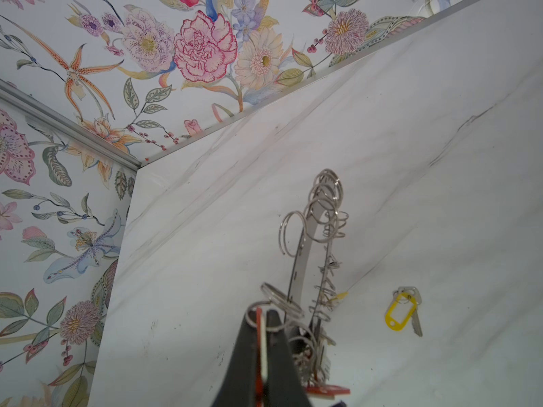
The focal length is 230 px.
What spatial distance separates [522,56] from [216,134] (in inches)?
23.28

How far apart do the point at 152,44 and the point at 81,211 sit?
463 mm

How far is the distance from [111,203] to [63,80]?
33.1 centimetres

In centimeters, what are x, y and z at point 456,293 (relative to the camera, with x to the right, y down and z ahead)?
(22.6, 10.2, 29.7)

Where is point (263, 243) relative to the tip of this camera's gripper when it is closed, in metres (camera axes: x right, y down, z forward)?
(-0.010, 0.023, 0.339)

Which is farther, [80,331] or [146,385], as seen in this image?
[80,331]

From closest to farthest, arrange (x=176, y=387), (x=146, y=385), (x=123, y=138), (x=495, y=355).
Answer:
1. (x=495, y=355)
2. (x=176, y=387)
3. (x=146, y=385)
4. (x=123, y=138)

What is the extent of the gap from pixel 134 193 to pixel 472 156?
0.798 meters

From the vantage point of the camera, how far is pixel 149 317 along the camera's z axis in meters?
0.493

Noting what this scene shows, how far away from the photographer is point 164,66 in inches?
20.05

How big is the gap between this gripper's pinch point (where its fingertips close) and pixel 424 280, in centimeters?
30.3

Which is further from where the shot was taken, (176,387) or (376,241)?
(176,387)

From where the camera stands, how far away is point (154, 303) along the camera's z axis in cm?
50.1

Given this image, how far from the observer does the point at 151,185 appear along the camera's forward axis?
2.192 ft

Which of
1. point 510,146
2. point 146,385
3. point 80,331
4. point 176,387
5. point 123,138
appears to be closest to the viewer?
point 510,146

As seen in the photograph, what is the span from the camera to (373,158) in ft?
1.314

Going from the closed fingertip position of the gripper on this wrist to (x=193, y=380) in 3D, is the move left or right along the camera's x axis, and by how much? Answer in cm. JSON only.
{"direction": "left", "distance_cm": 13.0}

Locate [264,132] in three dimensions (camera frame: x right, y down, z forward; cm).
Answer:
(-1.9, -16.1, 53.8)

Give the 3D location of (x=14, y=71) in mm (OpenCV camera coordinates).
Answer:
(-587, -283, 473)

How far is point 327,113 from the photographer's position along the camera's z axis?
1.564 ft

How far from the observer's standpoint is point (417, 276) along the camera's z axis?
1.046ft

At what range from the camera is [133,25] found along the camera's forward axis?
1.418 ft

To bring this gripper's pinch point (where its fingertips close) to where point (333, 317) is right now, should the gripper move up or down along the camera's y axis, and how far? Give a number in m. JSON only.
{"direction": "down", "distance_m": 0.109}

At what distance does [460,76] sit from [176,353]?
2.220 feet

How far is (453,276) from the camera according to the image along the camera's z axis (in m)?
0.303

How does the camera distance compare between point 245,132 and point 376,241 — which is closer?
point 376,241

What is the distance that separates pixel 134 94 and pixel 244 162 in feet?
1.117
